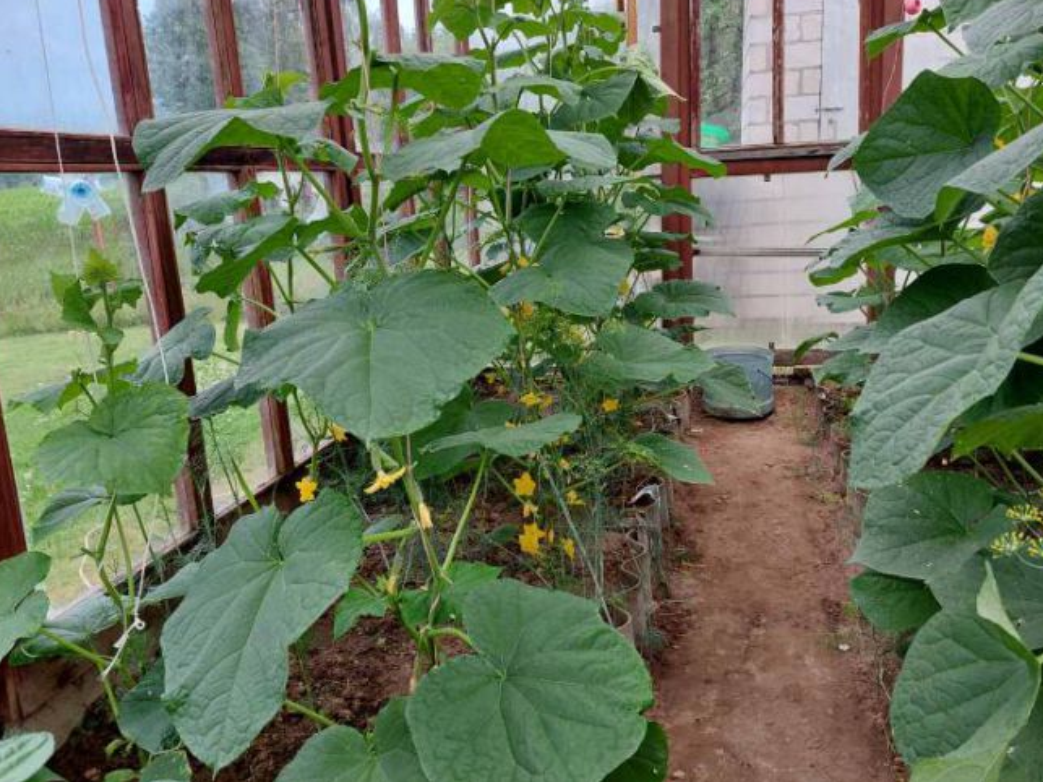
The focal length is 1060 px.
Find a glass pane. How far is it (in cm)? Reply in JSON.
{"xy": [236, 421], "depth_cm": 280.4}
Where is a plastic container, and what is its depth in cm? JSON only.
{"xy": [755, 375], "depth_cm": 434.9}
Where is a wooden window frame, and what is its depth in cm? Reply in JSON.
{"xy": [779, 44], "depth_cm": 441.3}
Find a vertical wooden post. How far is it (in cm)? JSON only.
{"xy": [677, 109], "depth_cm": 457.7}
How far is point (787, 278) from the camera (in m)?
4.688
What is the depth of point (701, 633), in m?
2.814
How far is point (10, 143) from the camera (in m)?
2.267
